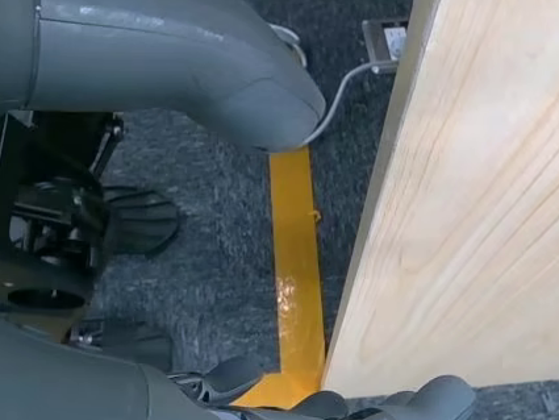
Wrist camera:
From the look of it, the spot at pixel (x=463, y=336) is 45.7 cm from the camera.
The spot at pixel (x=279, y=215) sits 80.1 cm from the camera.
Seen from the camera, the spot at pixel (x=451, y=274) lies at a depth of 31.7 cm.
